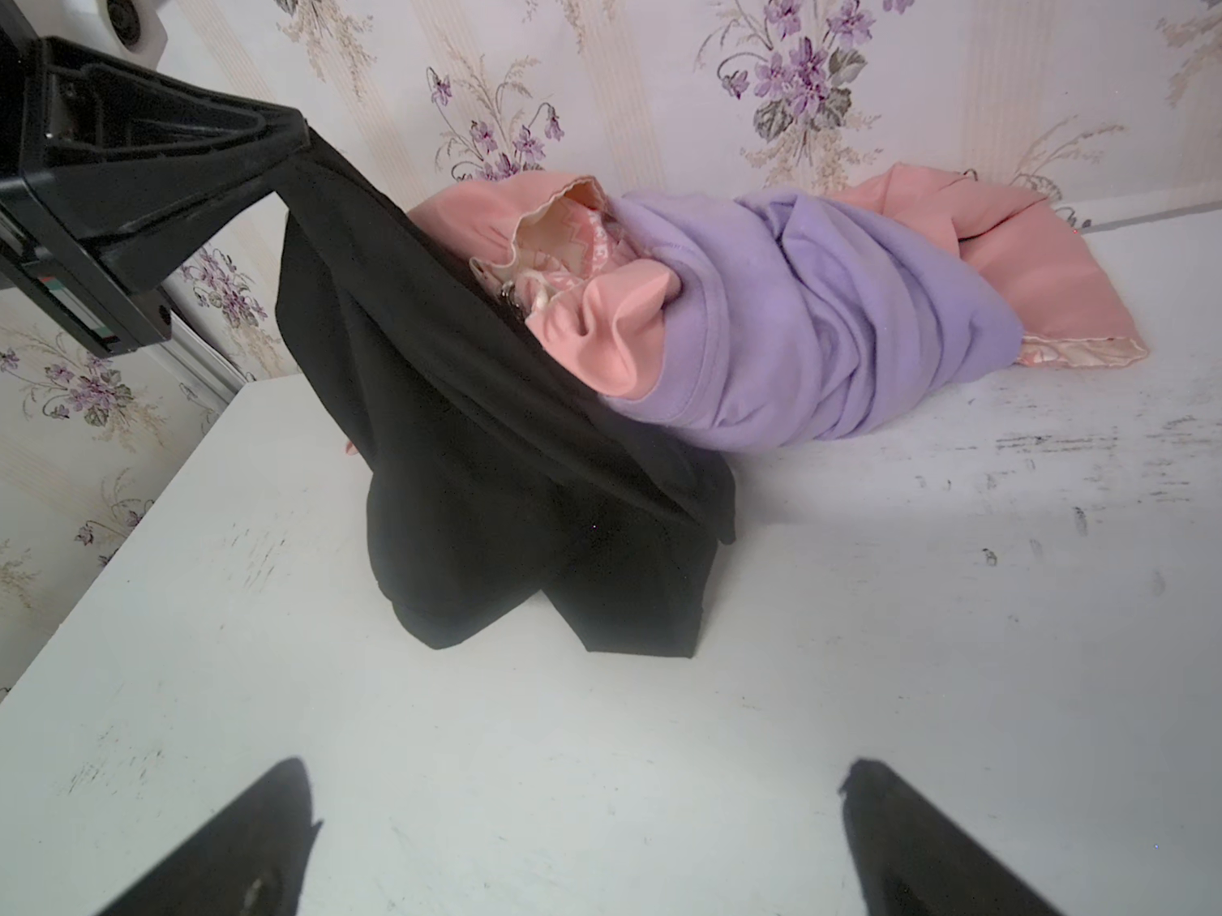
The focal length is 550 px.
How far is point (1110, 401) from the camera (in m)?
0.27
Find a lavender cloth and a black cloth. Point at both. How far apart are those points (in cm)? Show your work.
Lavender cloth: pixel (825, 319), depth ~ 26.0 cm
Black cloth: pixel (598, 485), depth ~ 25.9 cm
Offset across the image ~ 13.1 cm
Depth offset = 26.0 - 25.9 = 0.1 cm
Total distance = sqrt(offset across the image**2 + depth offset**2) = sqrt(13.1**2 + 0.1**2) = 13.1 cm
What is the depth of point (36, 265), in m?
0.17
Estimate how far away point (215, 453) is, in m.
0.67
